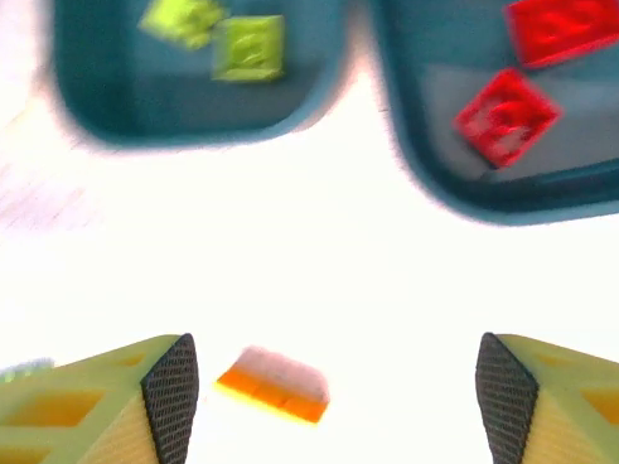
[request] Trimming the picture strip by strip from its top, does the small green studded brick near (250, 40) survive longer than the orange lego near (267, 378)?
[reply] no
[request] If the robot exchanged the positions of the orange lego near (267, 378) and the red two-by-four brick near (508, 116), would the red two-by-four brick near (508, 116) appear on the left or right of the orange lego near (267, 378)?
[reply] left
[request] If a robot asked for the item further left, in the camera's view, chose wrongly, which did it take, the red two-by-four brick near (508, 116) or the small green studded brick near (250, 40)?
[reply] the red two-by-four brick
[request] If a right-to-left scan line sweeps across the photo, does it pass the gripper after or before the small green studded brick near (250, 40)?
[reply] before
